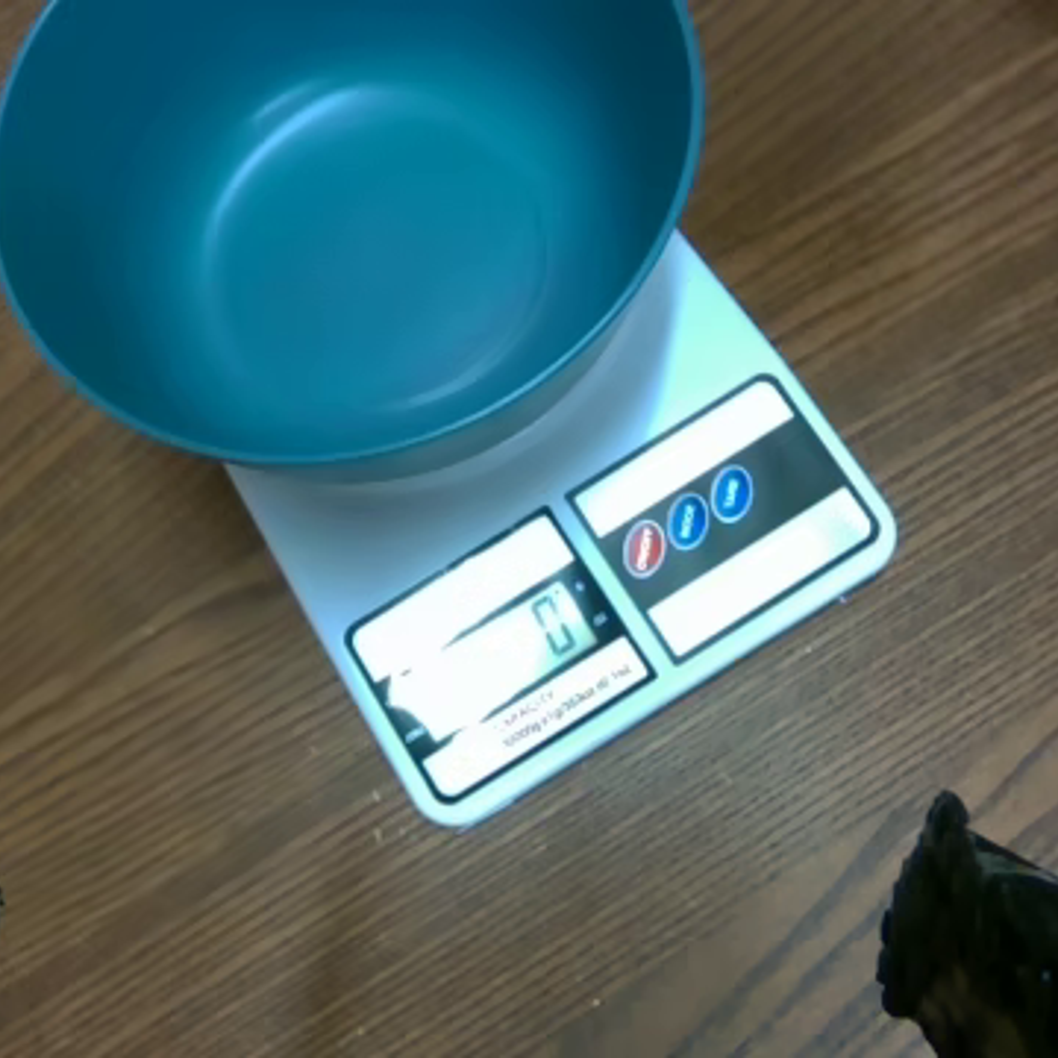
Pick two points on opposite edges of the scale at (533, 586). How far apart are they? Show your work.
Real size ≈ 15.0 cm
Opposite edges: (333, 657), (802, 394)
Size in pixels = √((802 − 333)² + (657 − 394)²) = 538 px
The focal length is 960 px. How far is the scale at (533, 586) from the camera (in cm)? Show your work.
Distance from the camera = focal length × real size ÷ size in pixels = 960 × 15.0 ÷ 538 = 26.8 cm
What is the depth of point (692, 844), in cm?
25.8
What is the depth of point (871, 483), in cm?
27.8
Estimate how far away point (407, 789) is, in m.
0.26
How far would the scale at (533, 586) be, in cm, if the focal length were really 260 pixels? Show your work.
Distance from the camera = focal length × real size ÷ size in pixels = 260 × 15.0 ÷ 538 = 7.2 cm
